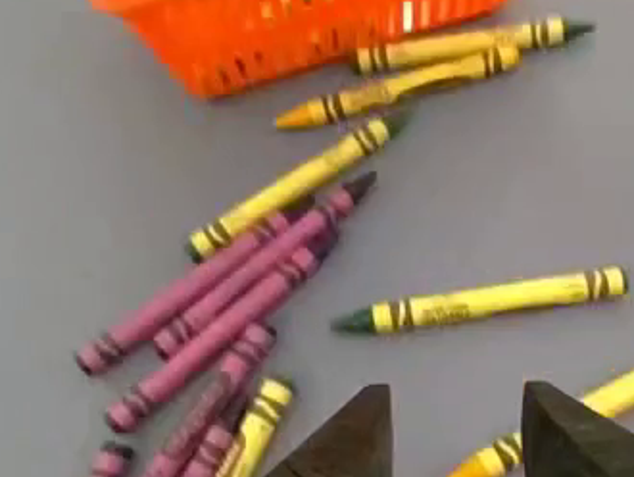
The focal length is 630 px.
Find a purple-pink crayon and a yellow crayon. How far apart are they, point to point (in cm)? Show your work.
Purple-pink crayon: pixel (325, 218), depth: about 20.7 cm
Yellow crayon: pixel (598, 285), depth: about 19.1 cm
Offset across the image: about 8.8 cm
Depth offset = 20.7 - 19.1 = 1.6 cm
Straight-line distance = sqrt(offset across the image^2 + depth offset^2) = sqrt(8.8^2 + 1.6^2) = 8.9 cm
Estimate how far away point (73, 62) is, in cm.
25.1
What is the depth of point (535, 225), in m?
0.21
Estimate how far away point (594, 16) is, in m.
0.24
